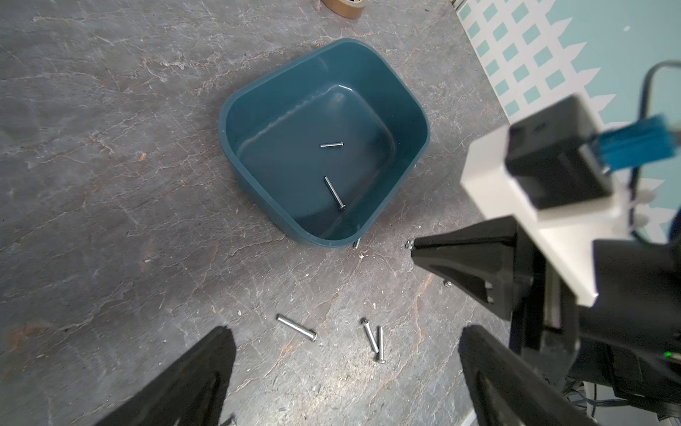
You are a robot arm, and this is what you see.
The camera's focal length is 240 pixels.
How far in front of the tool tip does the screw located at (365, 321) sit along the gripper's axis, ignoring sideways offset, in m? 0.116 m
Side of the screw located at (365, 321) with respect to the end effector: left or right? Right
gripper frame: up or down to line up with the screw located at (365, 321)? Down
